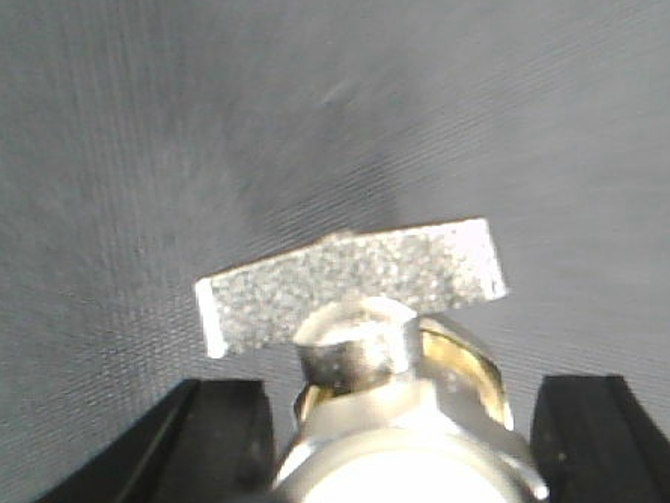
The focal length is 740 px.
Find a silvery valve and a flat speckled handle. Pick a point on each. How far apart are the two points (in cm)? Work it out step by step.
Silvery valve: at (408, 491), depth ≈ 8.7 cm
Flat speckled handle: at (356, 282), depth ≈ 10.8 cm
Gap in the image plane ≈ 2.4 cm
Depth gap = 10.8 - 8.7 = 2.1 cm
Distance = √(gap in the image plane² + depth gap²) = √(2.4² + 2.1²) = 3.2 cm
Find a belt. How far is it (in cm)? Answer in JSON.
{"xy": [649, 113], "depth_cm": 20.0}
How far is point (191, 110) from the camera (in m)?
0.194
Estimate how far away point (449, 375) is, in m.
0.106
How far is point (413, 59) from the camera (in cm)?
19.6
